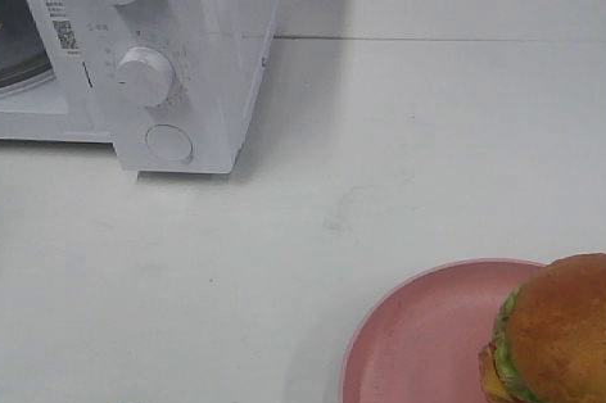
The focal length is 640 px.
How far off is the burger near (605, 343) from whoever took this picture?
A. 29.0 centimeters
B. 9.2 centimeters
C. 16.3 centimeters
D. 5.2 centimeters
A
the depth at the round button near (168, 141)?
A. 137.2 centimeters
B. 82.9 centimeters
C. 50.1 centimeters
C
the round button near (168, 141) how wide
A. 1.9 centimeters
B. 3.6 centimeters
B
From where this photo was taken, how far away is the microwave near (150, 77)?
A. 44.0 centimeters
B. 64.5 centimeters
A
